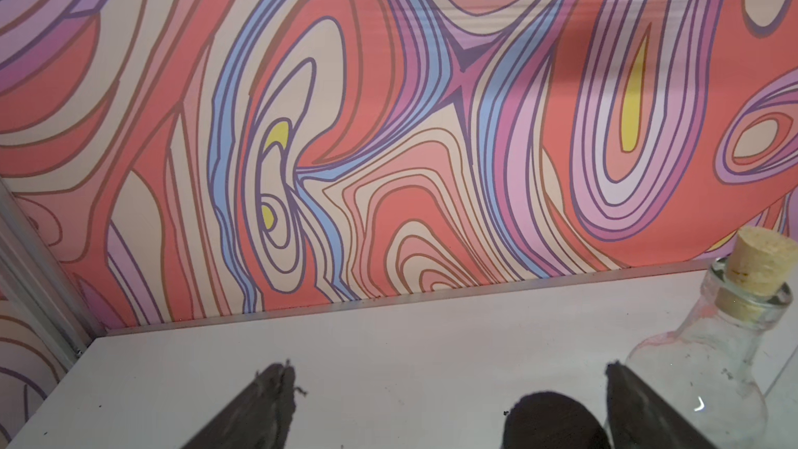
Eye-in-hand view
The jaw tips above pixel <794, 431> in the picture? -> Yes.
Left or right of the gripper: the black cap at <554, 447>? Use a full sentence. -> Relative to the gripper, the black cap at <554, 447> is on the right.
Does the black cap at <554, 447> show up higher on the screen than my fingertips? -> No.
